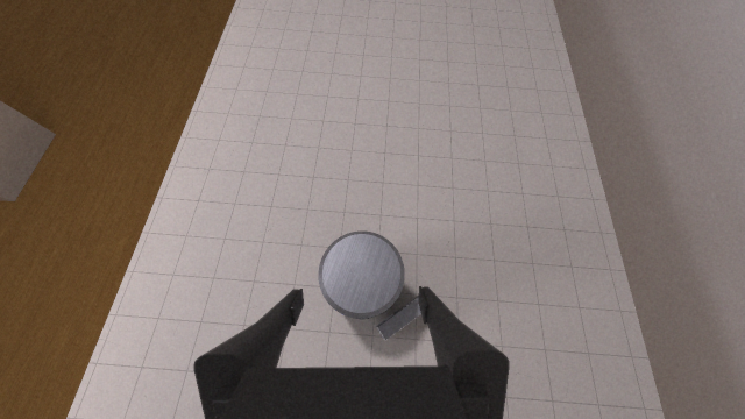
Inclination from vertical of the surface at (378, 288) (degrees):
90
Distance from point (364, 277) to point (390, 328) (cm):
8.5
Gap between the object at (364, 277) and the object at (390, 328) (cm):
0.9
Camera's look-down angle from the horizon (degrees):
68
